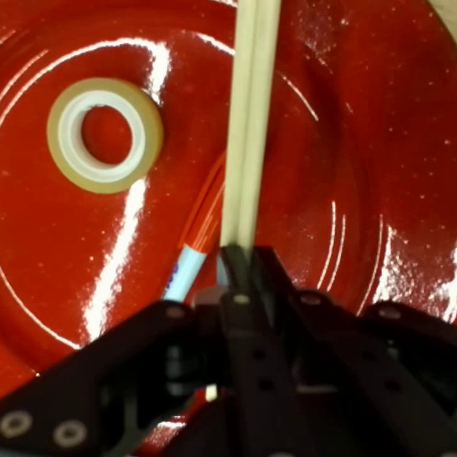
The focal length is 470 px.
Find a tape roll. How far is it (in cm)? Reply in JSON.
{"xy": [104, 178], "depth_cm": 19.1}
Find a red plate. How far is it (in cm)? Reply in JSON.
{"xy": [16, 259], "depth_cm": 22.5}
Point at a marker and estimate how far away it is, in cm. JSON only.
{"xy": [203, 226], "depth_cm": 19.3}
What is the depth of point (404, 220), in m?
0.179
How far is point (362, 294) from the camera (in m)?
0.194
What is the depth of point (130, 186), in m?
0.191
